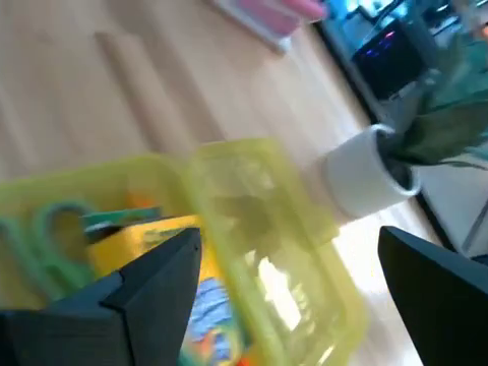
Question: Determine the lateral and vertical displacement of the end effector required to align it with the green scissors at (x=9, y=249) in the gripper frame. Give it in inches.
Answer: Left: 6.2 in; down: 1.8 in

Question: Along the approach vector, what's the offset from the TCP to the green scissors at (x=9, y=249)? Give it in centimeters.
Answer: 6.7 cm

